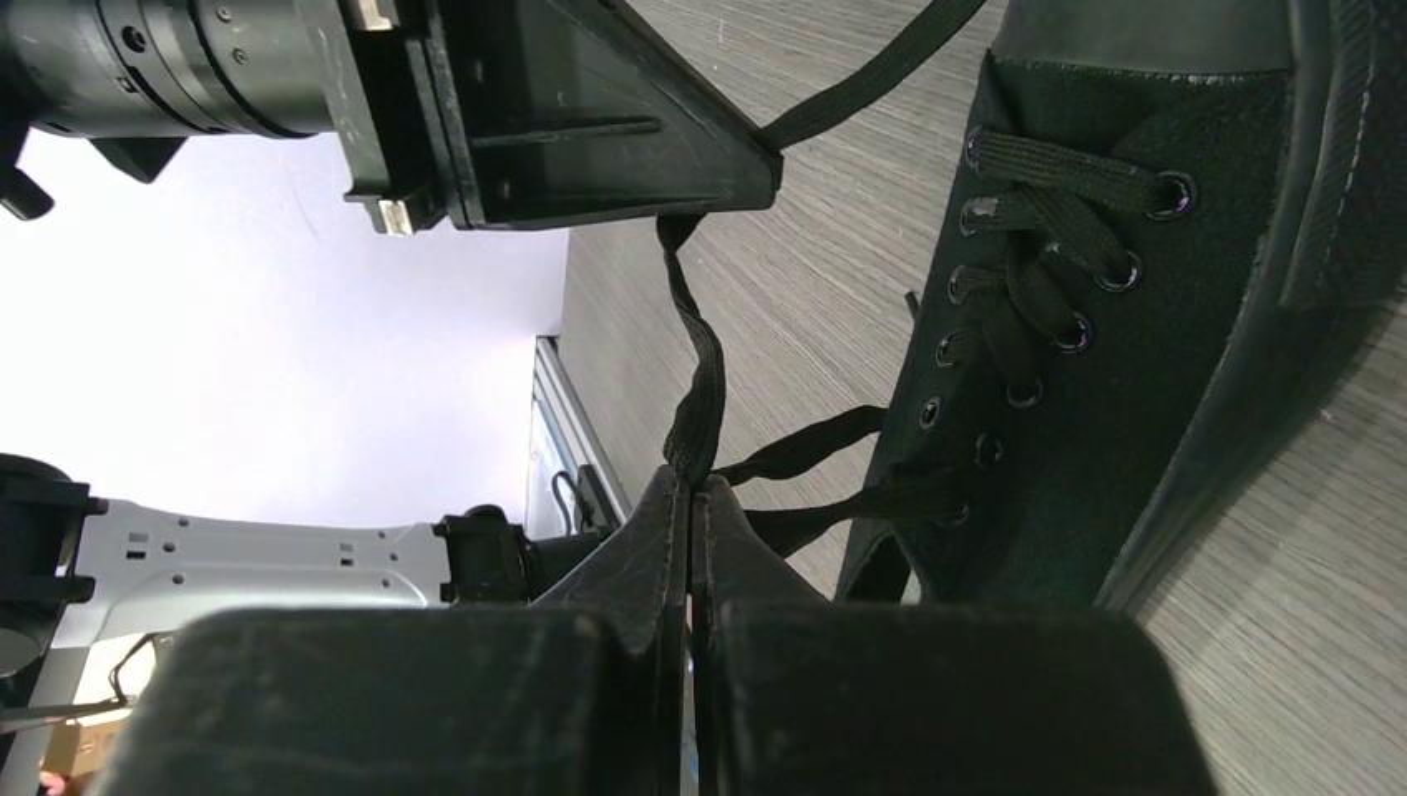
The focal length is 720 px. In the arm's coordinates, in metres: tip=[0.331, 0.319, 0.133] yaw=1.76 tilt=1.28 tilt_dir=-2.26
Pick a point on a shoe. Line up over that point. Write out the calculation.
Shoe: at (1165, 274)
Spot straight below the gripper: (930, 463)
Offset right in the image ≈ 0.048 m
Offset up in the image ≈ 0.043 m
Image right, in the arm's axes = (cos(yaw), sin(yaw)) = (cos(1.76), sin(1.76)) = (-0.188, 0.982)
Image up, in the arm's axes = (-sin(yaw), cos(yaw)) = (-0.982, -0.188)
Move = offset right * image right + offset up * image up = 0.048 * (-0.188, 0.982) + 0.043 * (-0.982, -0.188) = (-0.051, 0.039) m
Target = tip + move = (0.331, 0.319) + (-0.051, 0.039) = (0.280, 0.358) m
Length of the move = sqrt((-0.051)^2 + 0.039^2) = 0.064 m
Lined up to begin with (within 0.02 m)? 0.064 >= 0.02, so no
